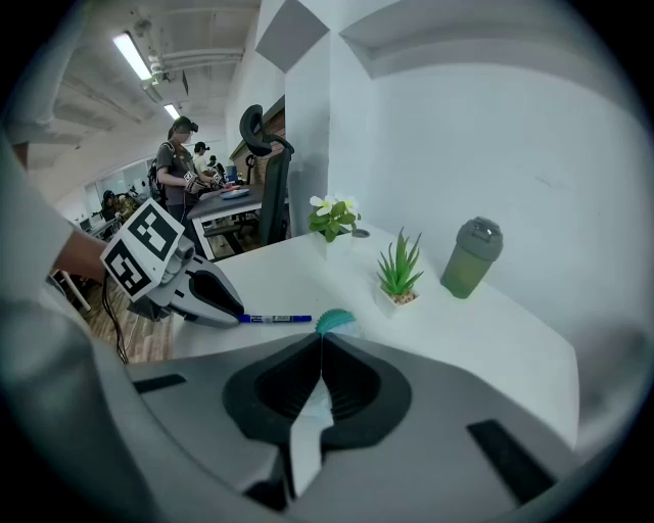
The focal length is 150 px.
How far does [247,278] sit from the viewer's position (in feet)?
0.98

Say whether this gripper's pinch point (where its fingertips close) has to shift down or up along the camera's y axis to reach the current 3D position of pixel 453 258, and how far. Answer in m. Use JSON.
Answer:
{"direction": "up", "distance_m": 0.050}

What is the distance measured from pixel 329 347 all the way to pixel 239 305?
0.581 ft

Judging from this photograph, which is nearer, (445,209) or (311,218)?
(311,218)

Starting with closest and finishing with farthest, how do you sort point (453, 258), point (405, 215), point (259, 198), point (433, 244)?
point (453, 258) → point (433, 244) → point (405, 215) → point (259, 198)

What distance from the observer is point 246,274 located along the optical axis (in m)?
0.31

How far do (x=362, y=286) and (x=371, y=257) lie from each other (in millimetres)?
110

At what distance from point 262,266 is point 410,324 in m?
0.31

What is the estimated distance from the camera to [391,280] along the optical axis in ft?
0.67

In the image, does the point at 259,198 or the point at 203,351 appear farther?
the point at 259,198

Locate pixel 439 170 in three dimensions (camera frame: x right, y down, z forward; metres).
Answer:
(0.337, -0.261, 0.364)

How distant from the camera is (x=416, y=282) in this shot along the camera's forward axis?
0.30 meters

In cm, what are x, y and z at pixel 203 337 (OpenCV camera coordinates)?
(-18.8, 12.3, 18.3)

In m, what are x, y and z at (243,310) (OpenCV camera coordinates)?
(-0.129, 0.082, 0.216)

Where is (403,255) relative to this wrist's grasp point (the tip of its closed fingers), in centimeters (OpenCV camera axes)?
(10.4, -5.5, 7.9)

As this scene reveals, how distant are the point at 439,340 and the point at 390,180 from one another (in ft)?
1.73

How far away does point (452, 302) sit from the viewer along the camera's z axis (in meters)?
0.25

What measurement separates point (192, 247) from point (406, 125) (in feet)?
2.11

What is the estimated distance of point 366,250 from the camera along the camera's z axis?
0.40 meters

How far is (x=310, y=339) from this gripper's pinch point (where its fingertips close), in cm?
1.0

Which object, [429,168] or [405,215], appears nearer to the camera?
[429,168]

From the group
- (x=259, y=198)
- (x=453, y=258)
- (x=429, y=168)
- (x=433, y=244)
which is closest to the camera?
(x=453, y=258)

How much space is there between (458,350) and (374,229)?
1.431 feet

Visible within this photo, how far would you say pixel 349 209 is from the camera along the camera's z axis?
283 mm

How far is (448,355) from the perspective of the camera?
16.5 centimetres

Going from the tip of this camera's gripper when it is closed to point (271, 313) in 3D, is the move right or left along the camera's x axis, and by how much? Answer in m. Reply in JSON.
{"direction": "left", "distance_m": 0.083}

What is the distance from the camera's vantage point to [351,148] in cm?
49.6
